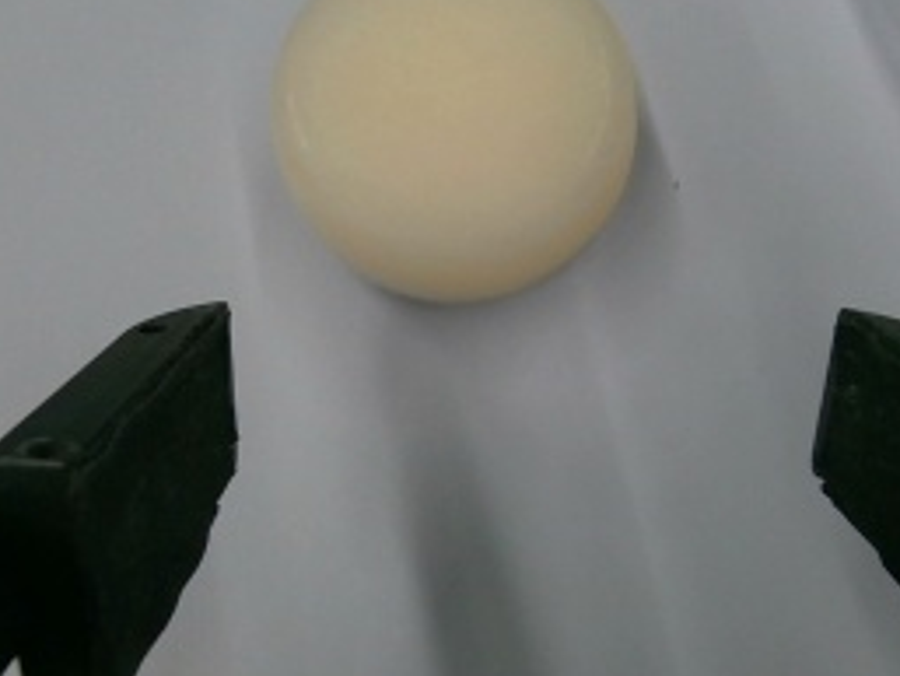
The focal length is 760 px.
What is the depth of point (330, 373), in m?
0.153
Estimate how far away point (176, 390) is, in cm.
8.0
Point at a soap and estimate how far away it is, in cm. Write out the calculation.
Location: (453, 89)
Opposite edges: (274, 117), (635, 117)
Apparent size = 635 − 274 = 361 px
True size ≈ 6.2 cm
Depth = focal length × true size ÷ apparent size = 760 × 6.2 ÷ 361 = 13.1 cm
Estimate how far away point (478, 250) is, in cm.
12.4
